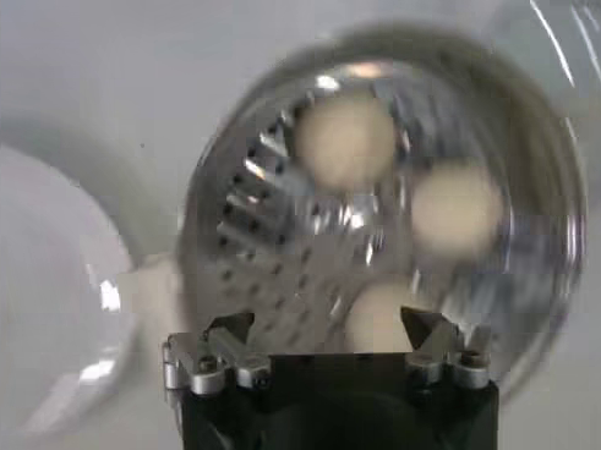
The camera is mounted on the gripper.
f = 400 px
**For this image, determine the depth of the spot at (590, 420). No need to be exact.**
Its depth is about 63 centimeters.

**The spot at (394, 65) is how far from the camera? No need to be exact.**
Depth: 30 centimeters.

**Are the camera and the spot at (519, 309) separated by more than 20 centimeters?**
yep

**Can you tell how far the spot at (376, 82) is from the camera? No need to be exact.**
Depth: 30 centimeters.

